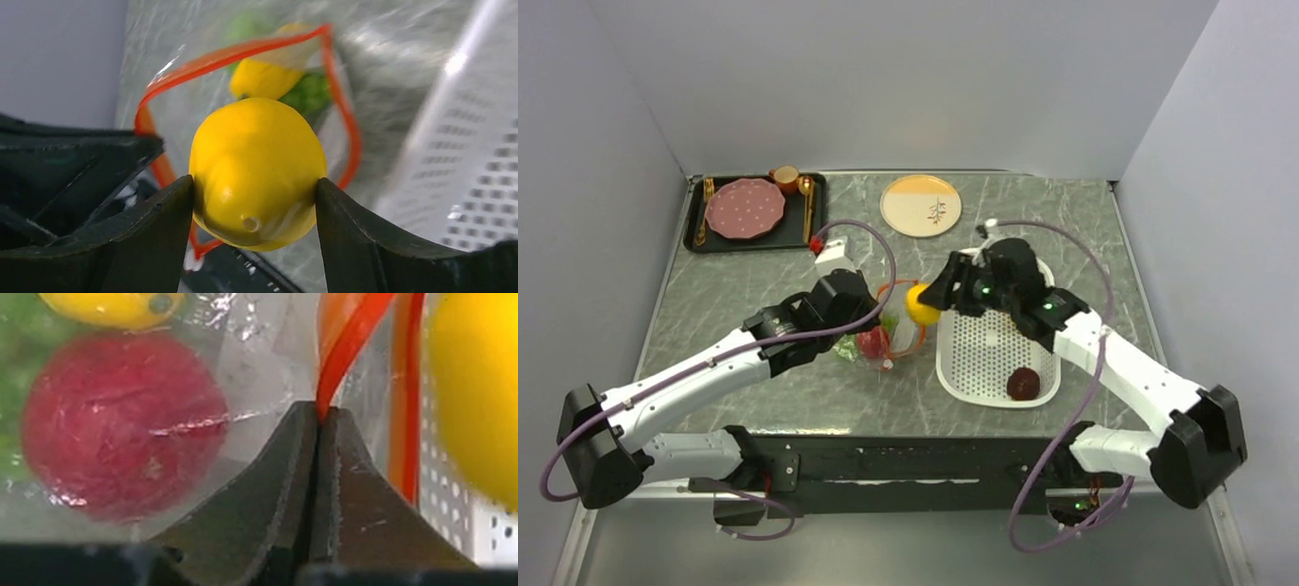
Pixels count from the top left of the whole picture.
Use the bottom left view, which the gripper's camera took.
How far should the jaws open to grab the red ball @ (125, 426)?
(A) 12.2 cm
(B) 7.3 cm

(B) 7.3 cm

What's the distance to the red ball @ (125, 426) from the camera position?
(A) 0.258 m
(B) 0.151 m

(A) 0.258 m

